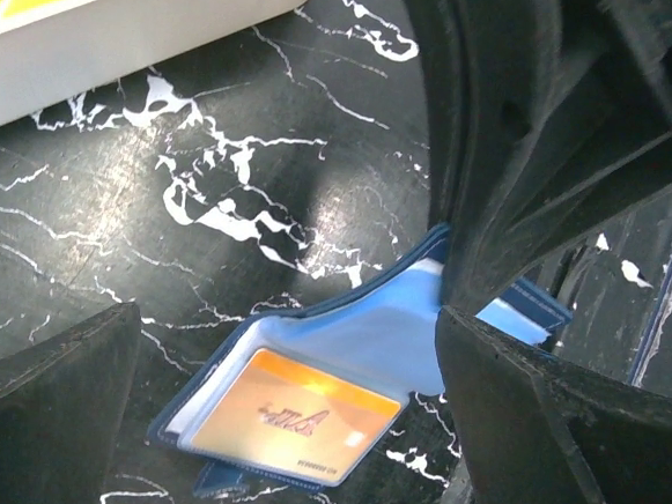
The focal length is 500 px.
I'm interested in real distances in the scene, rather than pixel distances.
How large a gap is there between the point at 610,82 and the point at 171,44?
184mm

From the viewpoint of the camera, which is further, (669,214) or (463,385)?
(669,214)

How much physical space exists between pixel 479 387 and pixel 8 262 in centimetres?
20.5

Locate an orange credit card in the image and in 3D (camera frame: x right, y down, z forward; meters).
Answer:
(295, 416), at (-0.017, 0.069, 0.209)

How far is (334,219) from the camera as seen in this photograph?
0.27 m

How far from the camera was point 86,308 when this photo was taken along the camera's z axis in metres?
0.22

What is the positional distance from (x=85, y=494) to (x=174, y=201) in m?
0.16

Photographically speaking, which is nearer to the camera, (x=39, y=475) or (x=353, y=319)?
(x=39, y=475)

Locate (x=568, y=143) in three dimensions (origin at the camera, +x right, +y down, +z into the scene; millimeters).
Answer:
(59, -28, 134)

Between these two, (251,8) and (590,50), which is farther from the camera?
(251,8)

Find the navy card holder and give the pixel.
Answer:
(355, 346)

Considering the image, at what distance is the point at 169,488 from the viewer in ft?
0.76

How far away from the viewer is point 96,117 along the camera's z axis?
230 millimetres

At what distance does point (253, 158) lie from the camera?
257mm

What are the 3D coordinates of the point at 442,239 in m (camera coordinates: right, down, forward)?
(0.030, -0.003, 0.148)

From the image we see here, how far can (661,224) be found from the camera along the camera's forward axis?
360 millimetres

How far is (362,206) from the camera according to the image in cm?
27.8

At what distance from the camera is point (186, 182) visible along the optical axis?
24.4 centimetres

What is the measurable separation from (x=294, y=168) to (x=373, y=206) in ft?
0.16
